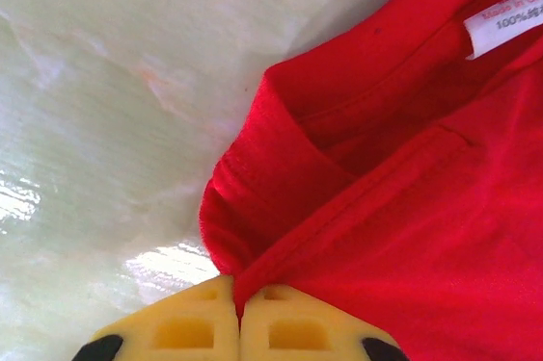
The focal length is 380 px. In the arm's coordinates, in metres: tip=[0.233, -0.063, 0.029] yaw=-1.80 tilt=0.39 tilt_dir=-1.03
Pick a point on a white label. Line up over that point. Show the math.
White label: pixel (505, 16)
Going straight down, the gripper lands at: (237, 268)
Gap right in the image ≈ 0.075 m
Gap up in the image ≈ 0.064 m
Image right, in the arm's axes = (cos(yaw), sin(yaw)) = (cos(-1.80), sin(-1.80)) = (-0.227, -0.974)
Image up, in the arm's axes = (-sin(yaw), cos(yaw)) = (0.974, -0.227)
Move = gap right * image right + gap up * image up = 0.075 * (-0.227, -0.974) + 0.064 * (0.974, -0.227) = (0.045, -0.088) m
Goal = tip + move = (0.233, -0.063) + (0.045, -0.088) = (0.278, -0.151) m
Length of the move = sqrt(0.045^2 + (-0.088)^2) = 0.099 m
Lined up before moving (within 0.02 m)? 0.099 >= 0.02, so no
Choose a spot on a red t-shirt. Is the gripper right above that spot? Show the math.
Red t-shirt: pixel (409, 244)
Going straight down, the gripper lands at: (237, 268)
Gap right in the image ≈ 0.049 m
Gap up in the image ≈ 0.002 m
Image right, in the arm's axes = (cos(yaw), sin(yaw)) = (cos(-1.80), sin(-1.80)) = (-0.227, -0.974)
Image up, in the arm's axes = (-sin(yaw), cos(yaw)) = (0.974, -0.227)
Move = gap right * image right + gap up * image up = 0.049 * (-0.227, -0.974) + 0.002 * (0.974, -0.227) = (-0.009, -0.048) m
Goal = tip + move = (0.233, -0.063) + (-0.009, -0.048) = (0.224, -0.111) m
Length of the move = sqrt((-0.009)^2 + (-0.048)^2) = 0.049 m
Lined up (within 0.02 m)? 0.049 >= 0.02, so no
